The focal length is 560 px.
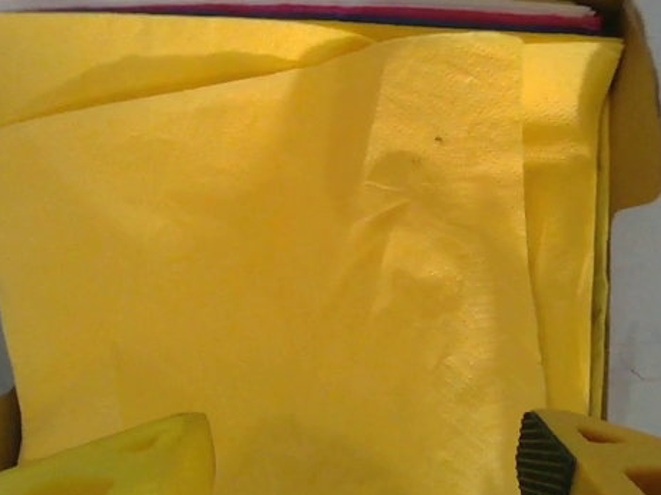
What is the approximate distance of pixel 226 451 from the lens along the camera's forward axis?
185mm

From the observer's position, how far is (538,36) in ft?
0.527

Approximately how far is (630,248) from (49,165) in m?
0.207

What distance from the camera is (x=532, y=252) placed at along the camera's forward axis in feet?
0.564

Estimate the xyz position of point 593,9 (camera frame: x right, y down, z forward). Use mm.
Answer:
(78, -71, 160)

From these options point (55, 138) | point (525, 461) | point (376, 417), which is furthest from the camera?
point (55, 138)

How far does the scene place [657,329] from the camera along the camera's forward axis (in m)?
0.198

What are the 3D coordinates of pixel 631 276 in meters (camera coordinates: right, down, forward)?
(0.111, 0.011, 0.201)

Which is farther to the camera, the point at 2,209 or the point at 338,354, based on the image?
the point at 2,209

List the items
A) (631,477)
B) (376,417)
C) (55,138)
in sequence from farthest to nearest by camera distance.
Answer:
1. (55,138)
2. (376,417)
3. (631,477)

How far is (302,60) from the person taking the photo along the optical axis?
0.576ft

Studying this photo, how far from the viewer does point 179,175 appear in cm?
18.7

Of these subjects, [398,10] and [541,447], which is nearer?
[541,447]

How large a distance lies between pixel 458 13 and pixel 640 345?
0.134 meters

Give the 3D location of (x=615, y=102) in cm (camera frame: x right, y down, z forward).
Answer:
(8.8, -4.5, 16.7)

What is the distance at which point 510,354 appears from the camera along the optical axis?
16.4 cm

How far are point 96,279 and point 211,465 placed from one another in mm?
121

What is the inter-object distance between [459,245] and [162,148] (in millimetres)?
101

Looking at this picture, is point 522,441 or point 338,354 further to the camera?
point 338,354

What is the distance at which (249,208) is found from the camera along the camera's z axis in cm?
18.4

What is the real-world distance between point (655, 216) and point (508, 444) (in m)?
0.104

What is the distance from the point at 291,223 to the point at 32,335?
104 millimetres

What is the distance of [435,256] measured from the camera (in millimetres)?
165
